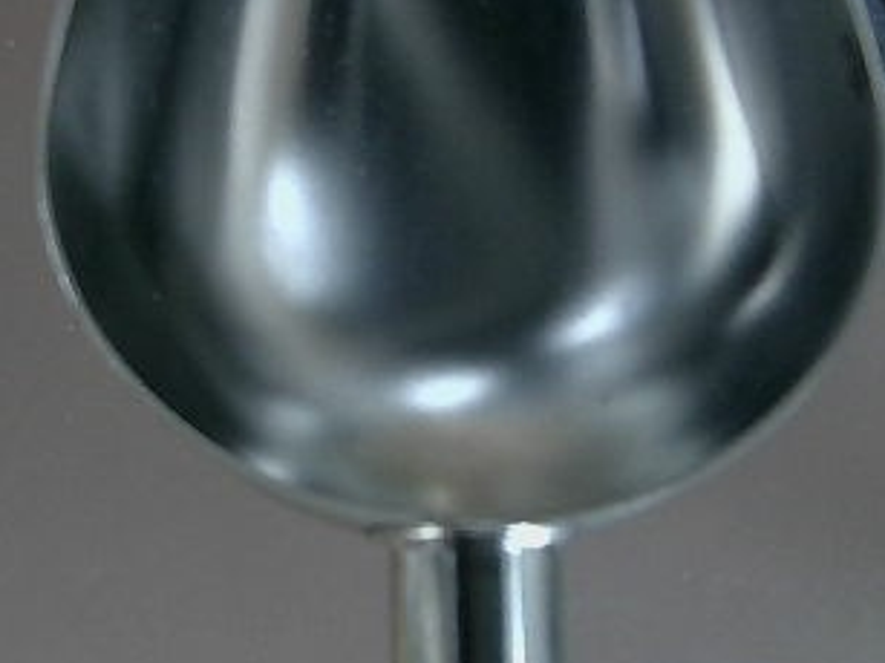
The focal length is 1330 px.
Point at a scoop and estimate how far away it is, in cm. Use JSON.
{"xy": [465, 113], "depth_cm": 12.1}
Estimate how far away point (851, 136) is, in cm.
15.7
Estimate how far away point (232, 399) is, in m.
0.128
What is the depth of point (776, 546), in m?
0.412
